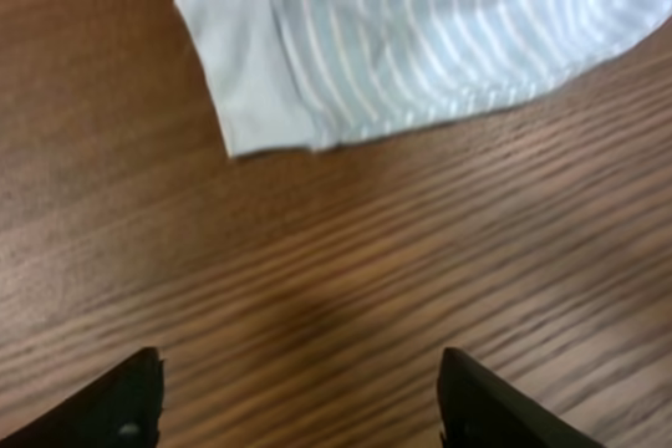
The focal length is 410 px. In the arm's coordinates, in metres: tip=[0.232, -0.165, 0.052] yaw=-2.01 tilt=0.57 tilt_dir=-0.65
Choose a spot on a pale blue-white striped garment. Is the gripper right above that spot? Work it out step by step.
Pale blue-white striped garment: pixel (335, 72)
Spot straight below the gripper: (279, 326)
Error right in the image ≈ 0.021 m
Error up in the image ≈ 0.105 m
Image right, in the arm's axes = (cos(yaw), sin(yaw)) = (cos(-2.01), sin(-2.01)) = (-0.425, -0.905)
Image up, in the arm's axes = (-sin(yaw), cos(yaw)) = (0.905, -0.425)
Move = error right * image right + error up * image up = 0.021 * (-0.425, -0.905) + 0.105 * (0.905, -0.425) = (0.086, -0.064) m
Goal = tip + move = (0.232, -0.165) + (0.086, -0.064) = (0.318, -0.229) m
Length of the move = sqrt(0.086^2 + (-0.064)^2) = 0.107 m
Lined up (within 0.02 m)? 0.107 >= 0.02, so no
